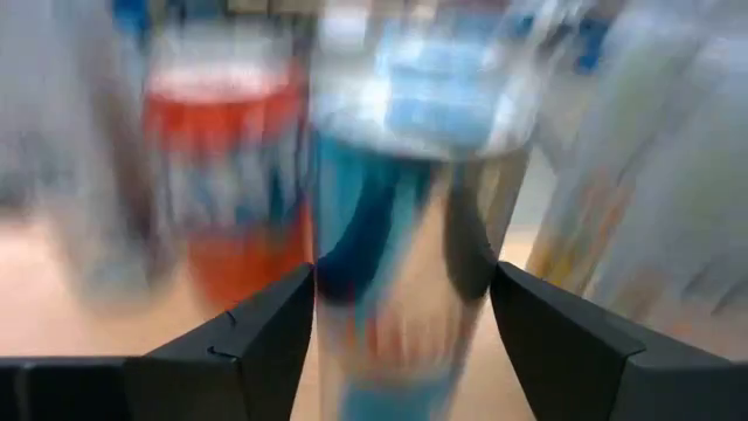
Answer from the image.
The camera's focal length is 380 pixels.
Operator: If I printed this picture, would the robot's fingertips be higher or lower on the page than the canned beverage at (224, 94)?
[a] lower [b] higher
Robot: [a]
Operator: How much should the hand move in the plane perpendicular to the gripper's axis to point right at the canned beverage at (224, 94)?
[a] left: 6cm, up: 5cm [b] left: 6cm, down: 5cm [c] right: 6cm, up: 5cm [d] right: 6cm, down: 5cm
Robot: [a]
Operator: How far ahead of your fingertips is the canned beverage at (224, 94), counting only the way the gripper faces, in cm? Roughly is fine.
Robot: 4cm
